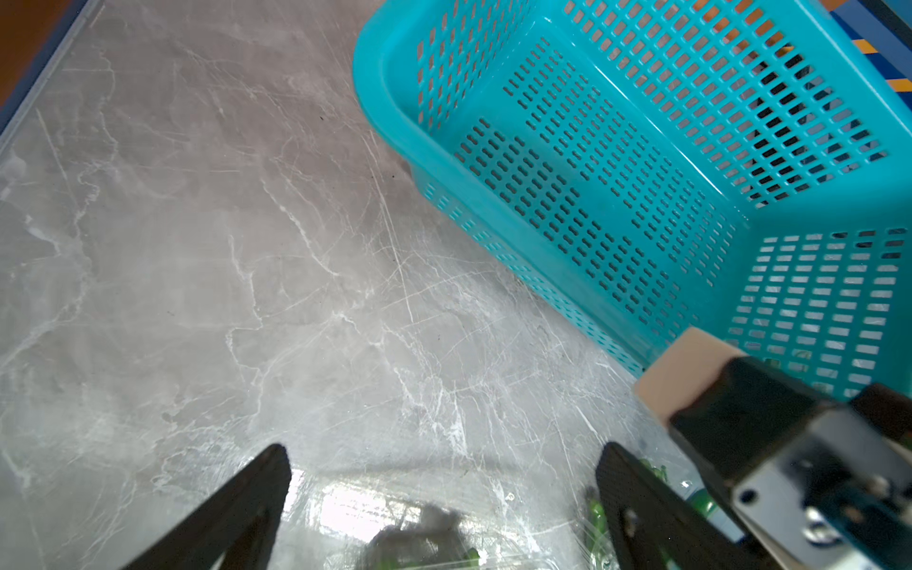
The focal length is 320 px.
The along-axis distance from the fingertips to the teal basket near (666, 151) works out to 26.6 cm.
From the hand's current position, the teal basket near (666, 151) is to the right.
